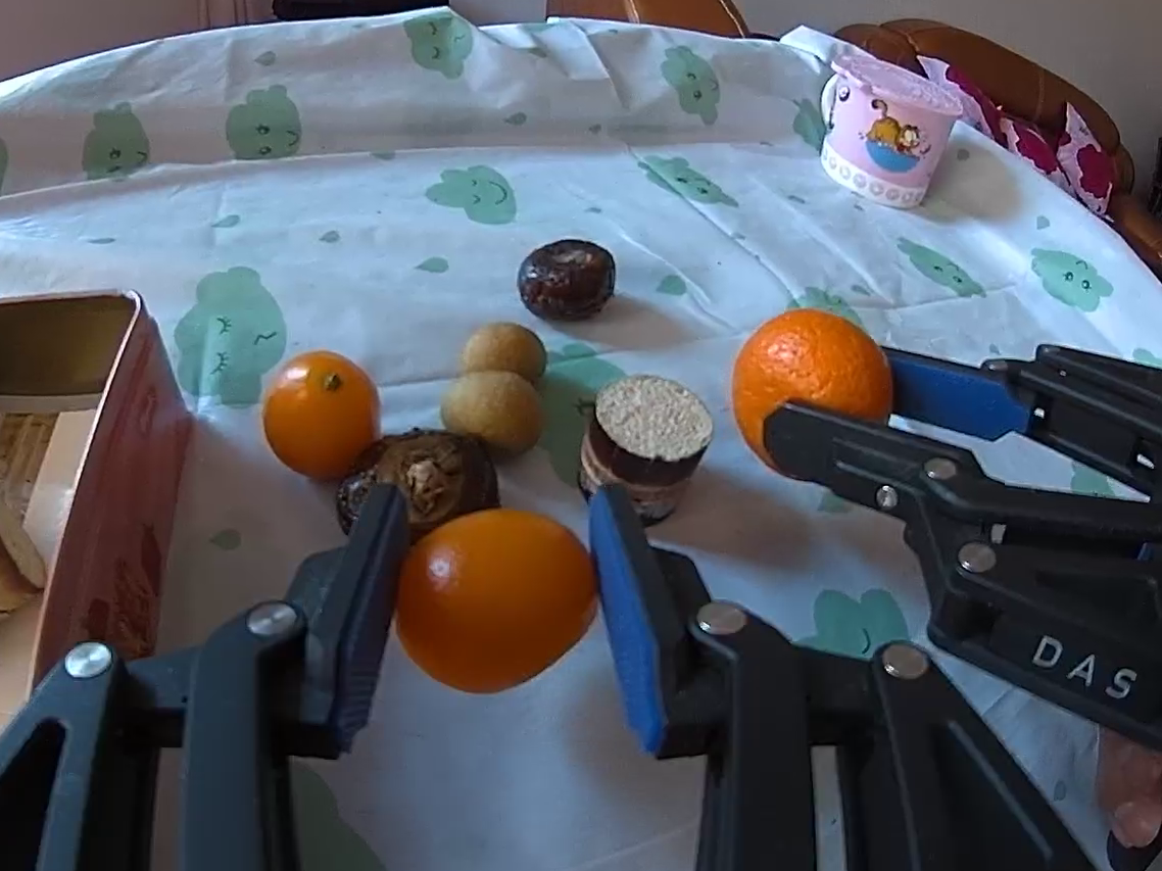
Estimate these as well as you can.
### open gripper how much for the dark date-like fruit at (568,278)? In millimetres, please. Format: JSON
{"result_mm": 36}

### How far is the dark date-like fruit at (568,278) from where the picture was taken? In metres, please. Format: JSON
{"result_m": 0.225}

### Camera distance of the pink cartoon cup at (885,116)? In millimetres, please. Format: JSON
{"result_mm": 330}

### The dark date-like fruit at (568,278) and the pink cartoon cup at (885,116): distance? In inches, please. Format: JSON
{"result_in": 11.0}

